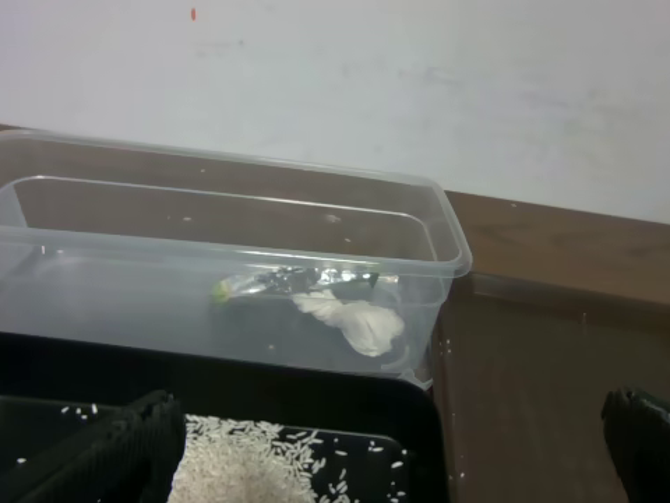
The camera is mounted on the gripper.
How far from the tips of my gripper is the brown tray at pixel <542, 347> in cm? Leave out the unit. 30.9
How far from the tips of my gripper is the black tray at pixel <14, 376> in cm? Leave out the unit. 26.7
